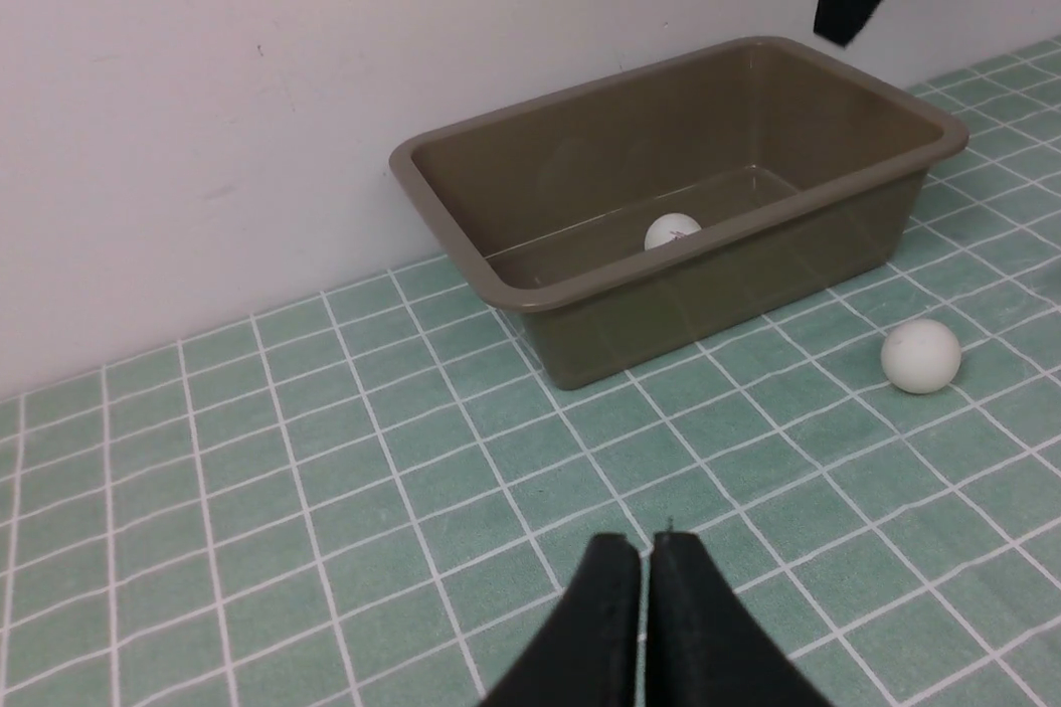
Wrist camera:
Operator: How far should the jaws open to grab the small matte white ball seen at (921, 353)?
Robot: 40 mm
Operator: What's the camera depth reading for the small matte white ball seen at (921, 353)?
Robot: 475 mm
